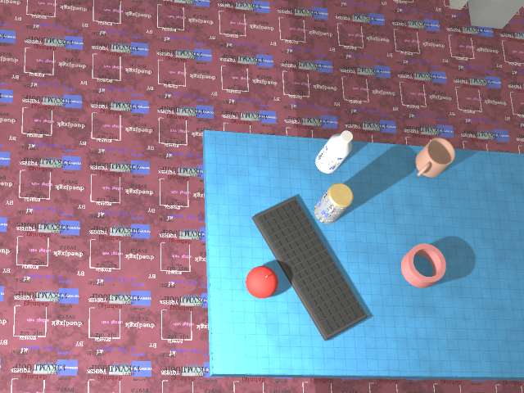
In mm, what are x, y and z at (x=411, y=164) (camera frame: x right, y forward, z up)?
(404, 2890, 87)

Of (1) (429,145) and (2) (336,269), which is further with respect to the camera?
(1) (429,145)

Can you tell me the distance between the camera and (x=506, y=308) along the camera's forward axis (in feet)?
9.173

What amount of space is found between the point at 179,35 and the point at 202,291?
0.955 m

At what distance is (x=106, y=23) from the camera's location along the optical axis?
3.754m

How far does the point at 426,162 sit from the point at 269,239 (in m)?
0.490

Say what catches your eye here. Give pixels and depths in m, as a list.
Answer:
- can (333, 203): 2.643 m

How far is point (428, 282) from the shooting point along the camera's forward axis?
2.715m

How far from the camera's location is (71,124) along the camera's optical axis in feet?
11.709

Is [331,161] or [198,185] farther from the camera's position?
[198,185]

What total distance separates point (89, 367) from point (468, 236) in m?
1.230

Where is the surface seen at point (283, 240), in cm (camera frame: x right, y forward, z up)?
(5.4, 268.2, -11.0)

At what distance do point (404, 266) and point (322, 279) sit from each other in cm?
22.8

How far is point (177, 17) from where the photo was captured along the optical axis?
12.603 ft

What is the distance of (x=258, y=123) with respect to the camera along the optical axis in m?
3.762

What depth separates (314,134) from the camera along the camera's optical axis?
12.483 feet

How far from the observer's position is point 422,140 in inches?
154.24
